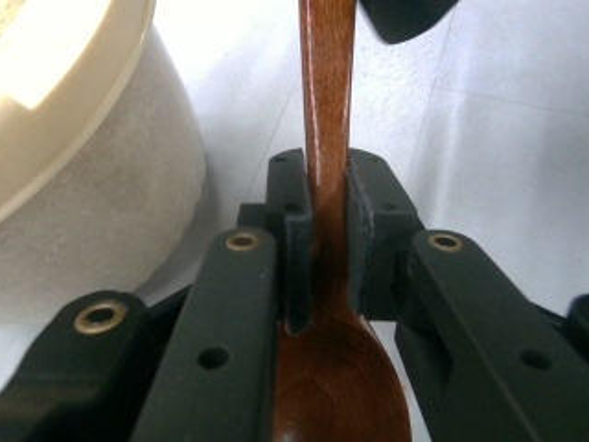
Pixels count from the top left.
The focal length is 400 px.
### Estimate the real-world distance between the point at column 161, row 78 and the point at column 553, row 203. Answer in a sentence.
That's roughly 8.5 in.

### In terms of distance to the camera, which is greater: the point at column 83, row 286 or the point at column 560, row 308? Answer in a sentence.
The point at column 560, row 308 is the more distant one.

### At what distance from the camera does the point at column 161, row 78 appear? Answer in a sentence.
It's 6.7 in away.

